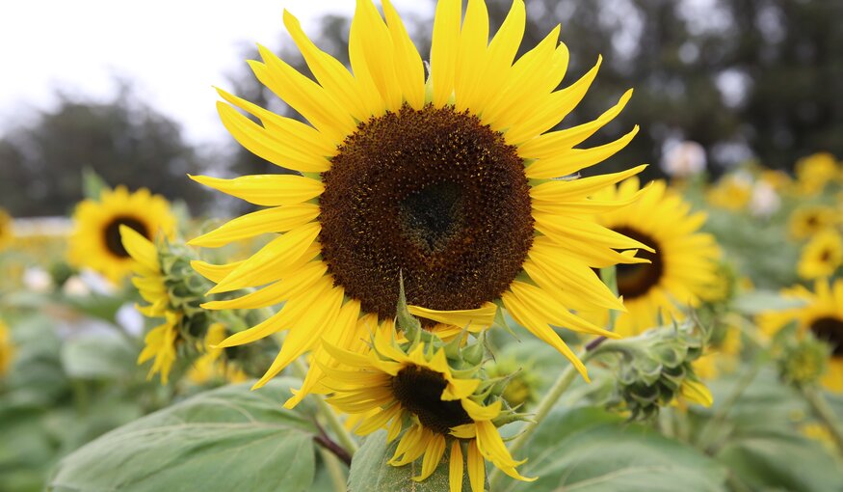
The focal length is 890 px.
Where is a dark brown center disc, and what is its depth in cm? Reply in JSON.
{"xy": [425, 212], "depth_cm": 48.1}
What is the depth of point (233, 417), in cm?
51.6
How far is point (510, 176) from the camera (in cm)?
46.8
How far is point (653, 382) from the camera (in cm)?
49.3
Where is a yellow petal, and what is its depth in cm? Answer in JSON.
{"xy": [266, 188], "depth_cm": 45.3}
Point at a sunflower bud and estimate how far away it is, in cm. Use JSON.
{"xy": [657, 370], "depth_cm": 48.7}
